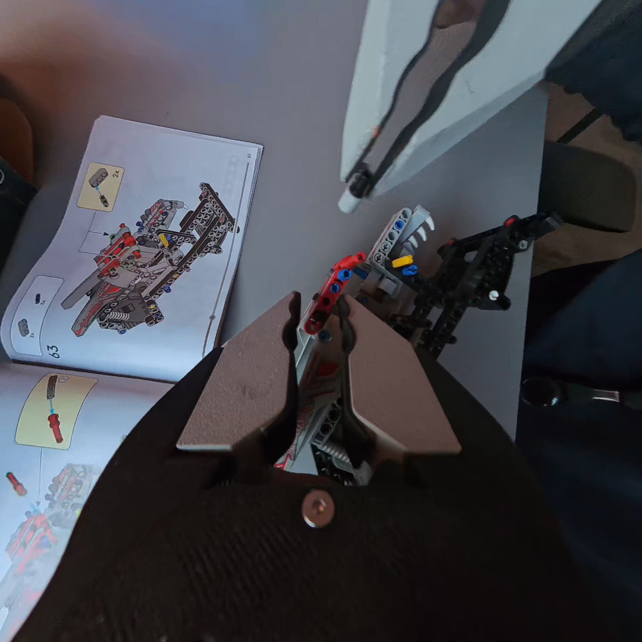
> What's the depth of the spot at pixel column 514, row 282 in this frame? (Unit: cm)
Roughly 21.8 cm.
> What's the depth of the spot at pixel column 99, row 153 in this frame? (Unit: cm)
Roughly 20.5 cm.
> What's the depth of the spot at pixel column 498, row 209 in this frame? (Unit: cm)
Roughly 22.9 cm.
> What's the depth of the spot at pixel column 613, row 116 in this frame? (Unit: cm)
Roughly 23.6 cm.
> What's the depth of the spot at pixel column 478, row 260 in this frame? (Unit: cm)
Roughly 14.3 cm.
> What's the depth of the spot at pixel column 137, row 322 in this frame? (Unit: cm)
Roughly 17.5 cm.
